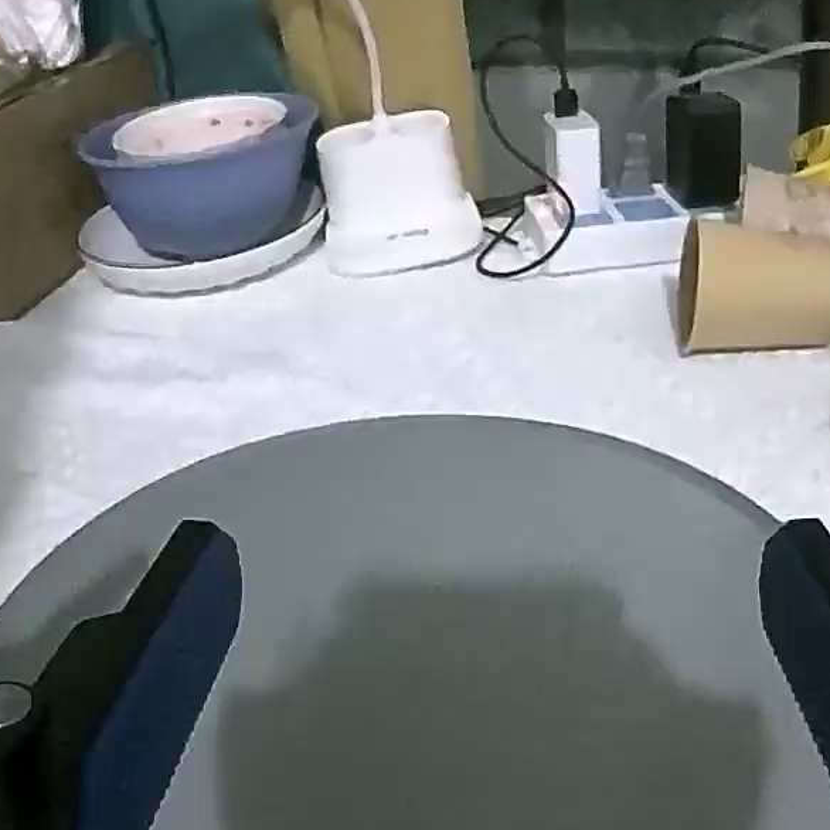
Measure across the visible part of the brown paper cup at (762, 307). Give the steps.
True size ≈ 5.8 cm
Opposite edges: (762, 231), (762, 349)
Size in the image = 349 - 231 = 118 px
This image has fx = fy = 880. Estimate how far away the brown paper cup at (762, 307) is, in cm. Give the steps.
Depth = focal length * true size / size in the image = 880 * 5.8 / 118 = 43.3 cm
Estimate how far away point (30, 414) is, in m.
0.410
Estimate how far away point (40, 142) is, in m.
0.514
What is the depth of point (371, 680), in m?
0.263
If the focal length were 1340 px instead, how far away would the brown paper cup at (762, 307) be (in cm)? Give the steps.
Depth = focal length * true size / size in the image = 1340 * 5.8 / 118 = 65.9 cm
